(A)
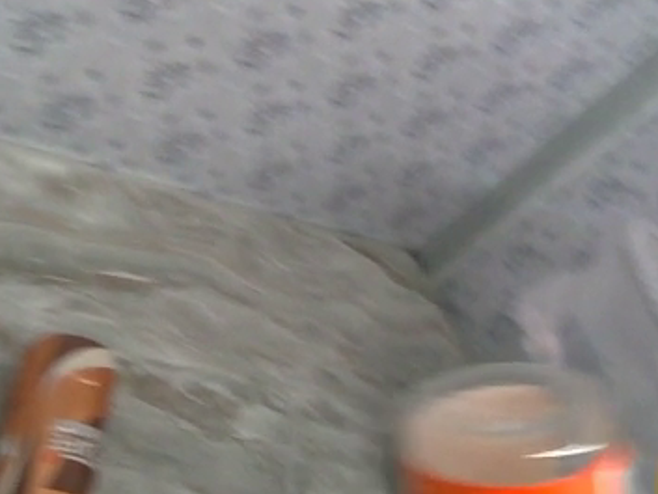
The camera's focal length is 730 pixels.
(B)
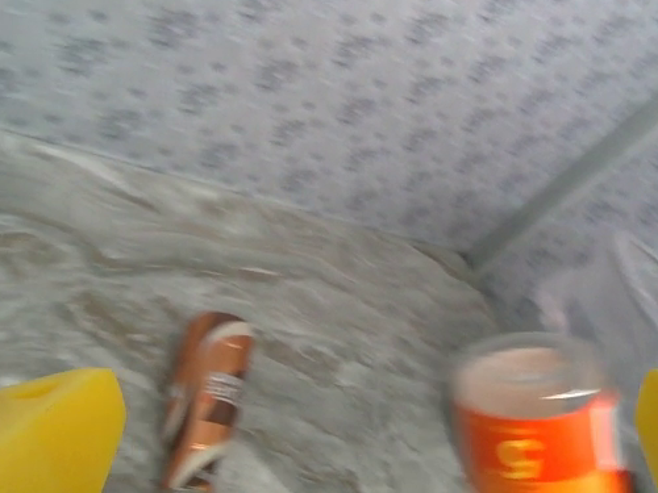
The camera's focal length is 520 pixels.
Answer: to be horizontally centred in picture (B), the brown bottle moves right.
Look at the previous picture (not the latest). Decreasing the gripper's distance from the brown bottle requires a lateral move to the left.
